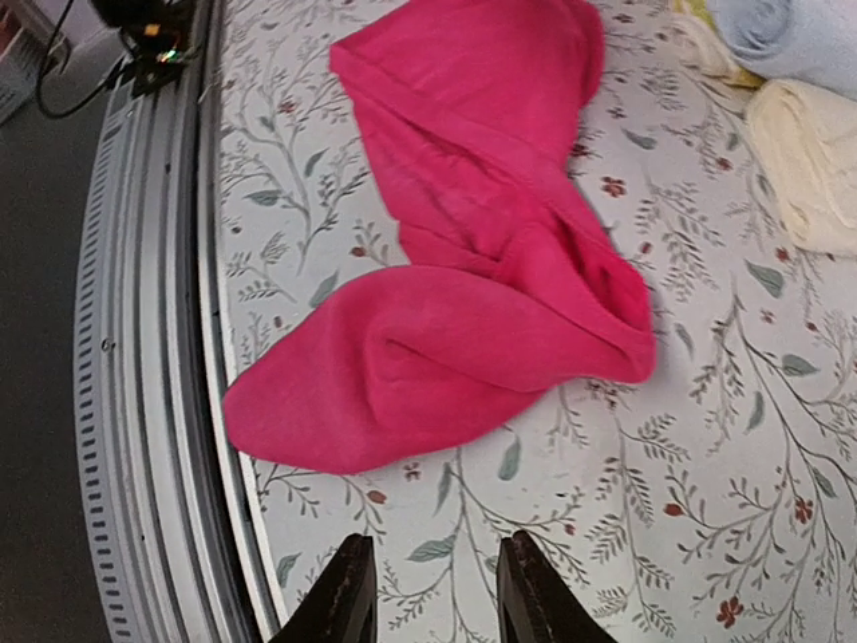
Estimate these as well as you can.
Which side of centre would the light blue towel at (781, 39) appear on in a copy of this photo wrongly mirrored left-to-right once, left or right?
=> Left.
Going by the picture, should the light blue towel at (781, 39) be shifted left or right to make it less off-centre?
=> Left.
